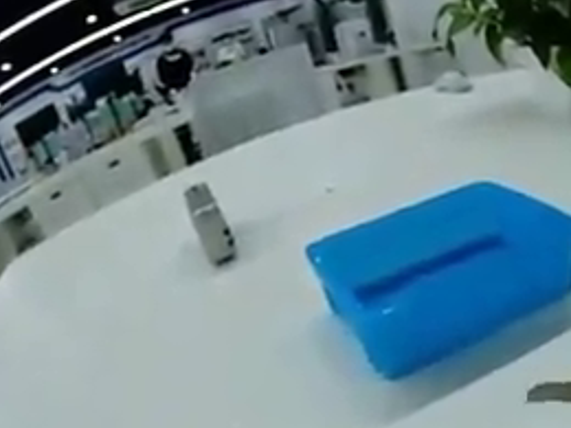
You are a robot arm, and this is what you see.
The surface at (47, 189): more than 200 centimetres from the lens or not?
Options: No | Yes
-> Yes
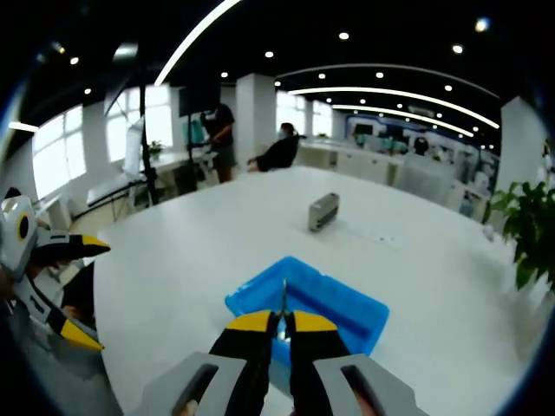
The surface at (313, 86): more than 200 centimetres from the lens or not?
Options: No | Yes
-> Yes
